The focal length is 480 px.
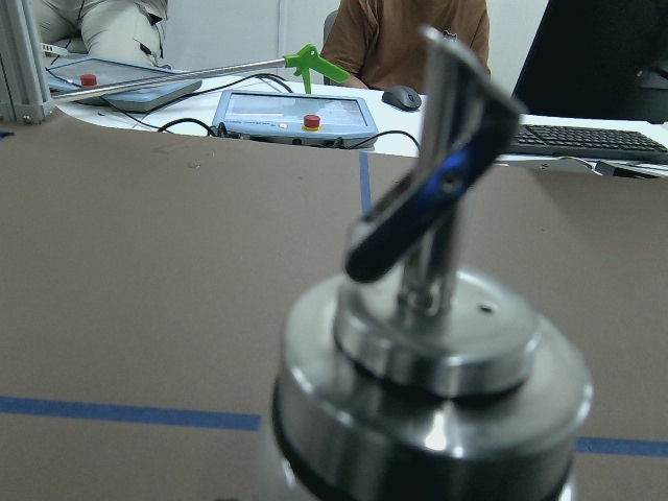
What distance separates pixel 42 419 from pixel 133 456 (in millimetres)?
55

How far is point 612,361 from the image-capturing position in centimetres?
32.8

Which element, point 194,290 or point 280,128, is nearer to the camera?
point 194,290

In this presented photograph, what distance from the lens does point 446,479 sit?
13.6 centimetres

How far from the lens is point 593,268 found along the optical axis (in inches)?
16.77

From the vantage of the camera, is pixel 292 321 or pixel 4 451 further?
pixel 4 451

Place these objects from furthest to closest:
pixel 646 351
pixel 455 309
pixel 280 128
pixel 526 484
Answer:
1. pixel 280 128
2. pixel 646 351
3. pixel 455 309
4. pixel 526 484

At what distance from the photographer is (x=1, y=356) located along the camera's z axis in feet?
0.914

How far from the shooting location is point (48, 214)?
1.345ft

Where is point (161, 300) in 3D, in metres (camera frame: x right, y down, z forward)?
(-0.121, 0.035, 0.334)

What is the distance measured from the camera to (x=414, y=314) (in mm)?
160

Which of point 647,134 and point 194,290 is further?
point 647,134

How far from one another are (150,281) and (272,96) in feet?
2.427

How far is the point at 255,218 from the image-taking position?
17.32 inches

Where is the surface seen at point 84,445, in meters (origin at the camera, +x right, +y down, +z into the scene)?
(-0.124, 0.097, 0.238)

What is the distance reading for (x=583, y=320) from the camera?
0.362m

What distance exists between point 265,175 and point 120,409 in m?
0.308

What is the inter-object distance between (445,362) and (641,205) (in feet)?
1.714

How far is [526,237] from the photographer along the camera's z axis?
461 millimetres

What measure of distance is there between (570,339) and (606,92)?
507 millimetres

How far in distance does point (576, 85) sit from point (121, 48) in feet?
3.694

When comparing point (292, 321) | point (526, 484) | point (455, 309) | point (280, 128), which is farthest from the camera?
point (280, 128)

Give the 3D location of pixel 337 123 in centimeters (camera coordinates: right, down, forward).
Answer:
(0.4, -23.4, 90.2)
